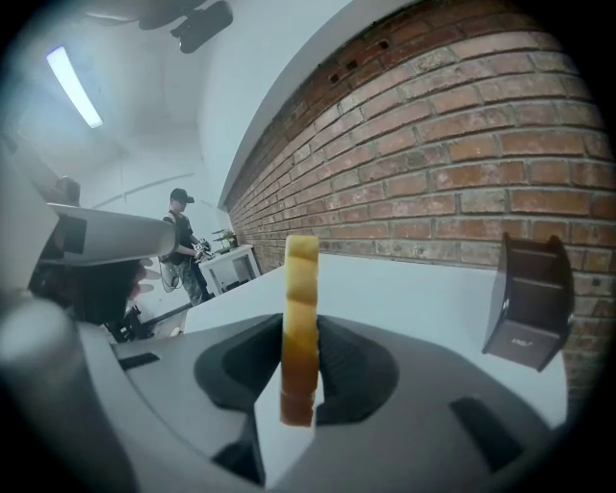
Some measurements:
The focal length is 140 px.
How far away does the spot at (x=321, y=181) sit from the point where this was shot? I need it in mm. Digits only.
533
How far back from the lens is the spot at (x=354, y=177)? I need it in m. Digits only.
0.423
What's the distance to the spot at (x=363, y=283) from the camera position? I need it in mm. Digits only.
359
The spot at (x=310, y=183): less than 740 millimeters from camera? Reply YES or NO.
YES
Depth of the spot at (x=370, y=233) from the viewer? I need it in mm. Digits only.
450
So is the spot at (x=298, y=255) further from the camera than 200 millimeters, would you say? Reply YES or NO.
NO
